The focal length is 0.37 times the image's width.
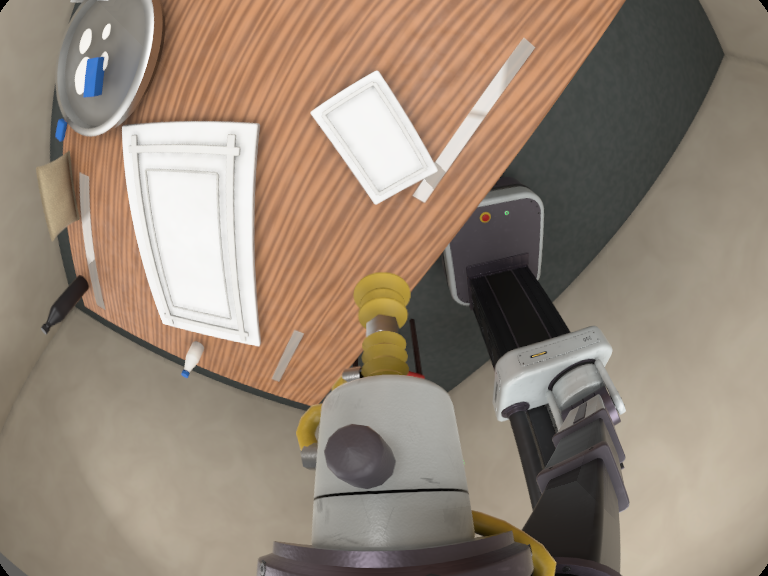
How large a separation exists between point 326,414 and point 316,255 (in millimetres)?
581

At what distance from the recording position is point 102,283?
0.638 m

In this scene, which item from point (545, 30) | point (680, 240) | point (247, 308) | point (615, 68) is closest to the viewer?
point (545, 30)

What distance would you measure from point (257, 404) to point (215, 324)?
201.6cm

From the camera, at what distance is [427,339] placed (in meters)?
1.928

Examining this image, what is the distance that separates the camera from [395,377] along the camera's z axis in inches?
2.73

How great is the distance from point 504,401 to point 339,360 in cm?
50.5

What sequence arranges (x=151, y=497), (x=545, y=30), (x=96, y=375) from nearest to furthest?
(x=545, y=30)
(x=151, y=497)
(x=96, y=375)

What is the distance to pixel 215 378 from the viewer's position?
2.244m

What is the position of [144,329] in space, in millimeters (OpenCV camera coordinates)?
(-873, 151, 775)

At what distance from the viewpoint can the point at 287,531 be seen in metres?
1.609

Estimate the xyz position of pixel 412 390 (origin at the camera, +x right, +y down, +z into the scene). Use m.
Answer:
(0.007, 0.025, 0.067)

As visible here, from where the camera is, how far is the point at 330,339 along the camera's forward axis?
31.48 inches

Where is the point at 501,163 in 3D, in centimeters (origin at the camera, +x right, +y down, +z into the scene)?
(23.5, -24.9, 49.9)

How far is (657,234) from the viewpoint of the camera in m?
1.107

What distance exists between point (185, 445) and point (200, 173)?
7.606ft

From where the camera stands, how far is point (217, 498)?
1.526m

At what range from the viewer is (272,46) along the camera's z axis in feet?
1.130

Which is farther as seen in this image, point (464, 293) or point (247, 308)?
point (464, 293)

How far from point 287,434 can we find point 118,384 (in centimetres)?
165.8

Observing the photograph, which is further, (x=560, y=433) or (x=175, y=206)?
(x=175, y=206)

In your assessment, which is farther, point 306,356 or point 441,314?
point 441,314

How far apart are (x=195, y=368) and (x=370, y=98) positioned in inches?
105.02
